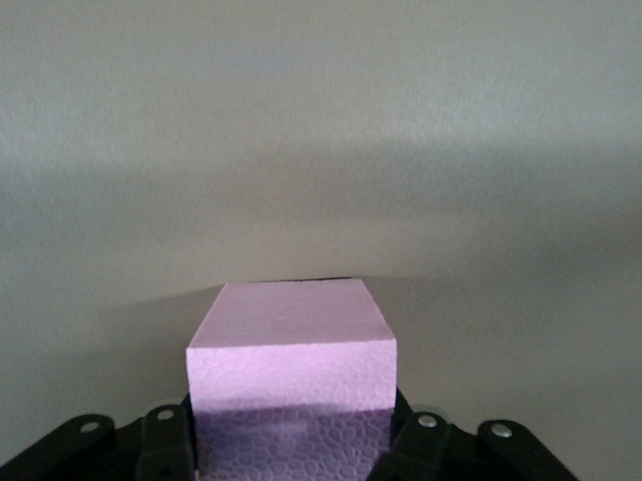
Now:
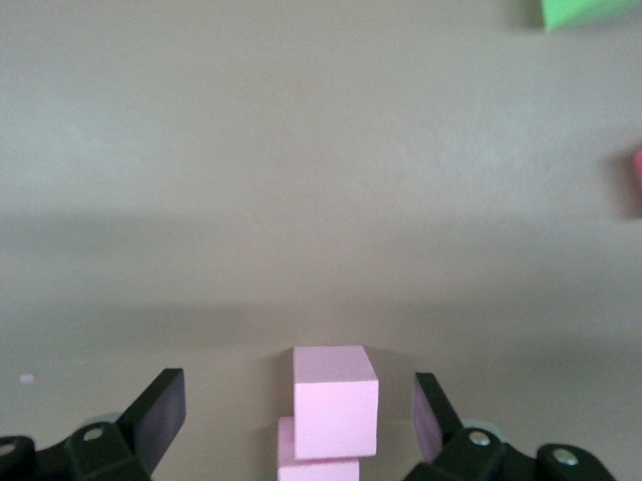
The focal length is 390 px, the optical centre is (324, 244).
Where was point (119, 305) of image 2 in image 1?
out of view
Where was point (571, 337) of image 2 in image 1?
out of view
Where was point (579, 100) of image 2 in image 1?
out of view
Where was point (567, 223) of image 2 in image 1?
out of view
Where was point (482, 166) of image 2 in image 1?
out of view
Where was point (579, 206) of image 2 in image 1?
out of view
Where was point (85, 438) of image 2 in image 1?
on the gripper
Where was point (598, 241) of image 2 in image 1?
out of view
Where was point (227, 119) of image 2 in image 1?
[288, 172]
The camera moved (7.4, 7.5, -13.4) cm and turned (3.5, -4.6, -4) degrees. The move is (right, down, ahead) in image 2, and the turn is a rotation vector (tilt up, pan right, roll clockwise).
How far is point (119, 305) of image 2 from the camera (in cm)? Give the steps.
Match in image 1: out of view, so can't triangulate
Depth ≈ 30.2 cm
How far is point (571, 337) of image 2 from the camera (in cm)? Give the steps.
Match in image 1: out of view, so can't triangulate
Depth ≈ 33.5 cm
